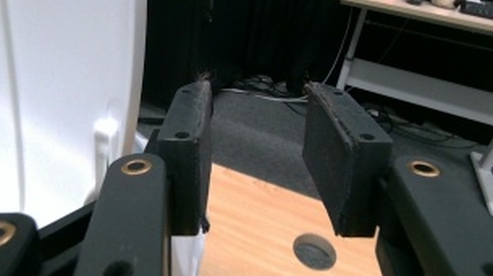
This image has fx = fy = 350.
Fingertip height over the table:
27 cm
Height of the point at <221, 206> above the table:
0 cm
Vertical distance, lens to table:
33 cm
